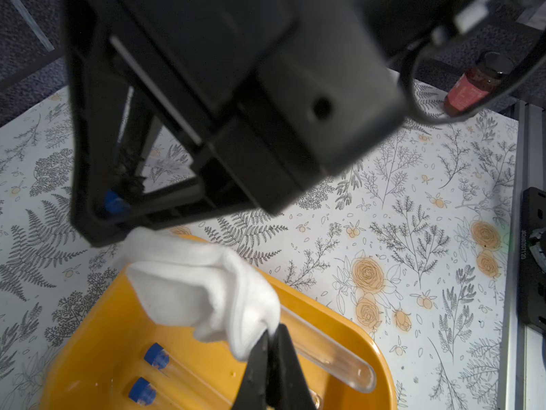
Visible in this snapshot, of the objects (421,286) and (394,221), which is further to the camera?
(394,221)

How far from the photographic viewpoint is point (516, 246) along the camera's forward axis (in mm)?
315

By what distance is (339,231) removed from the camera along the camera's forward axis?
0.304m

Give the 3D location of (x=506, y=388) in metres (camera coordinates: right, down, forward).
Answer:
(0.240, 0.177, 0.241)

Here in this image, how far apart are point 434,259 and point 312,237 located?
157mm

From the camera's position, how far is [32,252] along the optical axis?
0.262m

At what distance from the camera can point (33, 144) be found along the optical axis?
1.078 feet

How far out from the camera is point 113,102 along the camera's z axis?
6.3 cm

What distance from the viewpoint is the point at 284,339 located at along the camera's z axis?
8.3 cm

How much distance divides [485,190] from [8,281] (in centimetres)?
62.5

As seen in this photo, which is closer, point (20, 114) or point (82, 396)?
point (82, 396)

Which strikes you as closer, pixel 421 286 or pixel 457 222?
pixel 421 286

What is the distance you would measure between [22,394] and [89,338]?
10.7cm

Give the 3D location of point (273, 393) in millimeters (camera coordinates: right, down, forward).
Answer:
(0, 54, 71)

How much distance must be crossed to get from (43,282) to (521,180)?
2.176ft

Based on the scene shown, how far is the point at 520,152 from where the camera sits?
39.4 cm

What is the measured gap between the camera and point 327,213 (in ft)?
1.033

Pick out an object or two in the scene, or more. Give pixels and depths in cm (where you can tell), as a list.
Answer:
- bottle (474, 84): 36.7 cm
- white cloth (194, 281): 9.4 cm
- held tube (328, 351)
